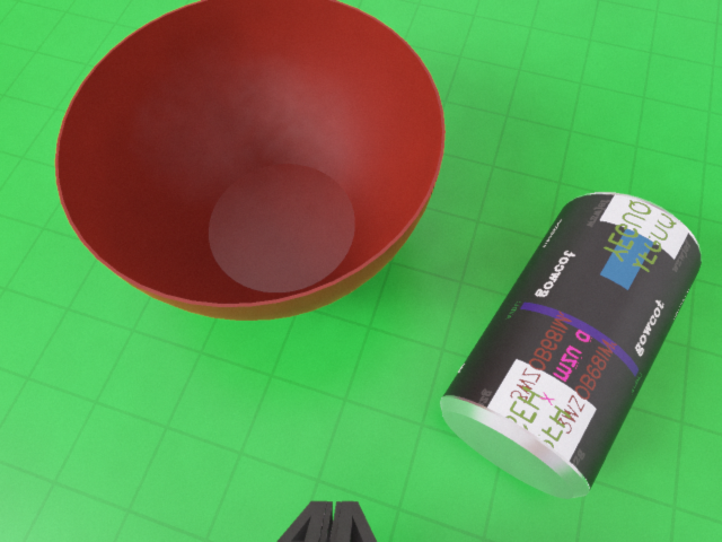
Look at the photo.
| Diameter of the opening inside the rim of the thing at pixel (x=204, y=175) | 15.8 centimeters |
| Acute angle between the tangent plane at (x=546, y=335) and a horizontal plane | 21° |
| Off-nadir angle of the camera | 24° |
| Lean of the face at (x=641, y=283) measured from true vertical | 73° |
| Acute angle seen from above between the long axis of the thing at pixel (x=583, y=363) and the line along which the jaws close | 55° |
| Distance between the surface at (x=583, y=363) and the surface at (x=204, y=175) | 21.6 centimeters |
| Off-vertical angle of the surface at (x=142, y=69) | 12° |
